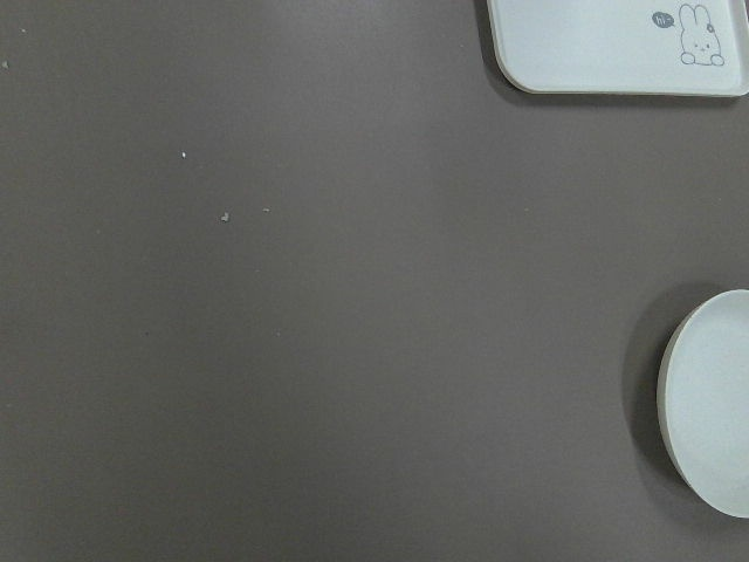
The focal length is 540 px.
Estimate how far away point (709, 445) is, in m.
0.487
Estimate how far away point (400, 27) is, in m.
0.427
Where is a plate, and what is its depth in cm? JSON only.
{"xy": [703, 379], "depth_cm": 49.2}
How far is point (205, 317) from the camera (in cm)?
35.6
